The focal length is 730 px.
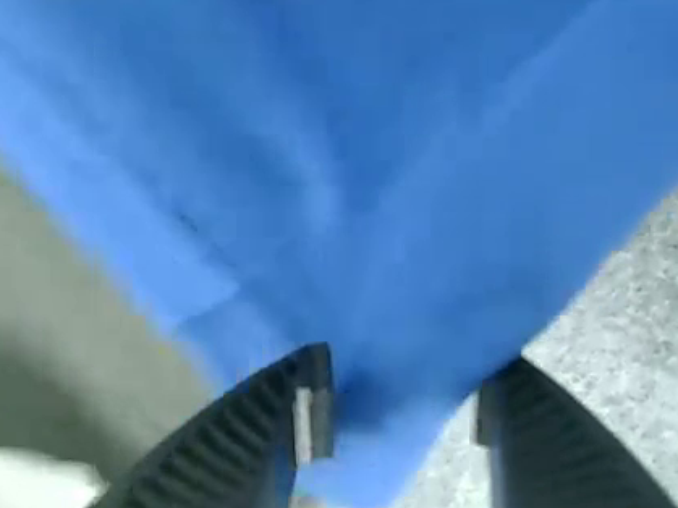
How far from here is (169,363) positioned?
0.608 feet

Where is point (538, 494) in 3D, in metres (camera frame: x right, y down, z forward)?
(0.025, 0.030, 0.091)

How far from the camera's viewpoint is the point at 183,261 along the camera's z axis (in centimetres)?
16.2

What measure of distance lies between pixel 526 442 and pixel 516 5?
0.084 meters

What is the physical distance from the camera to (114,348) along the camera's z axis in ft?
0.597

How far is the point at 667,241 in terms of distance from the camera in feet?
0.576

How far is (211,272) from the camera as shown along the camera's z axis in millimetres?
163

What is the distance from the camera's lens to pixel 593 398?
20.0cm

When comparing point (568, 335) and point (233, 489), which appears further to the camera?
point (568, 335)

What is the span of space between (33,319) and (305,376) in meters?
0.085

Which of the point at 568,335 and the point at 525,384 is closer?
the point at 525,384

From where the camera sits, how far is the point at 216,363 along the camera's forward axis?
0.168 m

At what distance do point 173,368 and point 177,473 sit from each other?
0.090 metres

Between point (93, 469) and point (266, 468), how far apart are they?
0.386ft

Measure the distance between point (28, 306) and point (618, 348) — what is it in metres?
0.146

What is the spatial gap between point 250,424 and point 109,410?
0.311 ft

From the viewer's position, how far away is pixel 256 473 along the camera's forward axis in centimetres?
10.0

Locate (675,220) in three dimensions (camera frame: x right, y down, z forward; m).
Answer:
(0.080, -0.008, 0.173)

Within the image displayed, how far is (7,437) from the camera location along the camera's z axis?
0.194 meters

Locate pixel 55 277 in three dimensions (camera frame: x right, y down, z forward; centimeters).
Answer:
(-6.4, 0.5, 17.0)
